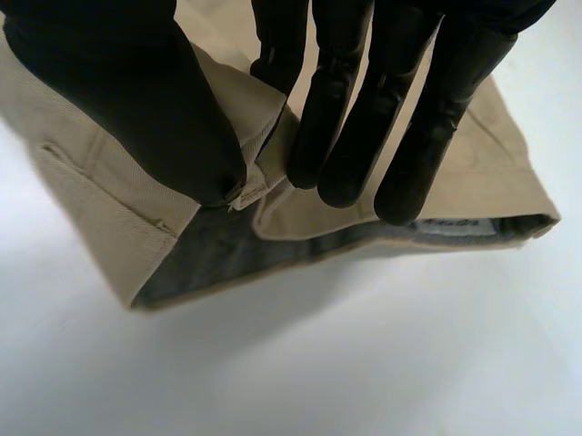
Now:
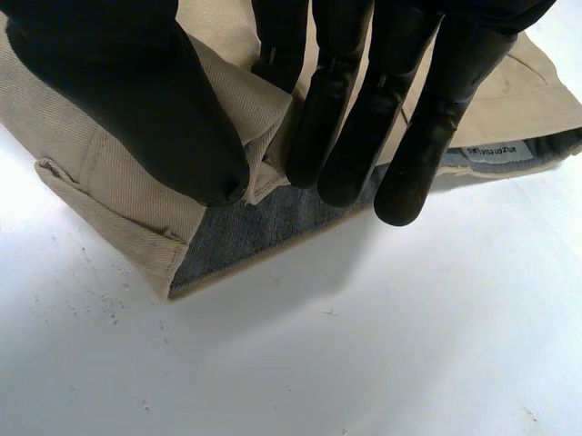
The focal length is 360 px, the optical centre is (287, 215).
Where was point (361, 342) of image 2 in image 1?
[292, 358]
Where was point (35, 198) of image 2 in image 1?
[15, 215]
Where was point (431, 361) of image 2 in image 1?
[357, 380]
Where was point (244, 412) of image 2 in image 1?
[175, 411]
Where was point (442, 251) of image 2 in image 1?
[383, 279]
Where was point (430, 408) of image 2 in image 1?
[350, 421]
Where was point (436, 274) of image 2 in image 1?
[374, 300]
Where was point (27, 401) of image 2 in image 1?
out of view
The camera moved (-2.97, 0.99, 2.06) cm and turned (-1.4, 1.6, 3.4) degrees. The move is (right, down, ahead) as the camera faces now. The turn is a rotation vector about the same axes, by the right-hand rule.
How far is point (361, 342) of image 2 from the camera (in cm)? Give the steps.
In image 1: (292, 358)
Lens distortion: small
Corrected for the turn = (292, 358) rotated by (1.4, -1.6, -3.4) degrees = (290, 348)
Shift in x = 290 - 361 = -71 px
Pixels from centre = 290 - 287 = 3 px
Depth = (focal length * move right - pixels from centre * move ahead) / shift = (360 * (-2.97) - 3 * 2.06) / (-71) = (-1069.2 - 6.18) / (-71) = -1075.38 / (-71) = 15.1 cm
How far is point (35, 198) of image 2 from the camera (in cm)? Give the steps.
In image 1: (15, 215)
Lens distortion: small
Corrected for the turn = (15, 215) rotated by (1.4, -1.6, -3.4) degrees = (-1, 223)
Shift in x = -1 - 35 = -36 px
Pixels from centre = -1 - 287 = -288 px
Depth = (focal length * move right - pixels from centre * move ahead) / shift = (360 * (-2.97) - (-288) * 2.06) / (-36) = (-1069.2 - (-593.28)) / (-36) = -475.92 / (-36) = 13.2 cm
